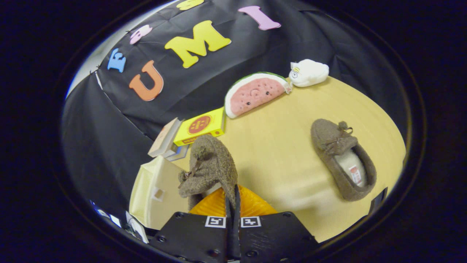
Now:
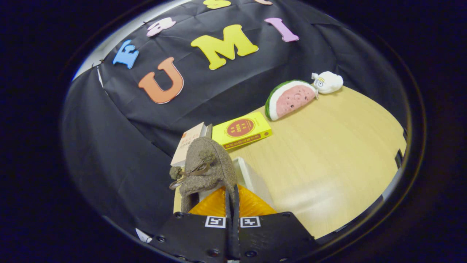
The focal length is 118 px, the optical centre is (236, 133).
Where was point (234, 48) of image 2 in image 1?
[205, 45]
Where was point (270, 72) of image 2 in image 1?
[245, 64]
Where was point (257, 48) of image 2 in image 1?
[229, 41]
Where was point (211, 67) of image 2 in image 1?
[184, 65]
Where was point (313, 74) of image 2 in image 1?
[291, 64]
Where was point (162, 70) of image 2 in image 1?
[145, 72]
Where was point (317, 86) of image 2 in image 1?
[291, 77]
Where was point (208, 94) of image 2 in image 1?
[184, 91]
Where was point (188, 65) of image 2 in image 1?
[165, 66]
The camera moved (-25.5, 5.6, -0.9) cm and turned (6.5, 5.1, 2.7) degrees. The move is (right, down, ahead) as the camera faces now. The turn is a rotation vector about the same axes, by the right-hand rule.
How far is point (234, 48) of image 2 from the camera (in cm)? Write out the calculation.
Match in image 1: (205, 45)
Lens distortion: too large to triangulate
Depth ≈ 55.3 cm
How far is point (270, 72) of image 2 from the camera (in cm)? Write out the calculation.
Match in image 1: (245, 64)
Lens distortion: too large to triangulate
Depth ≈ 67.9 cm
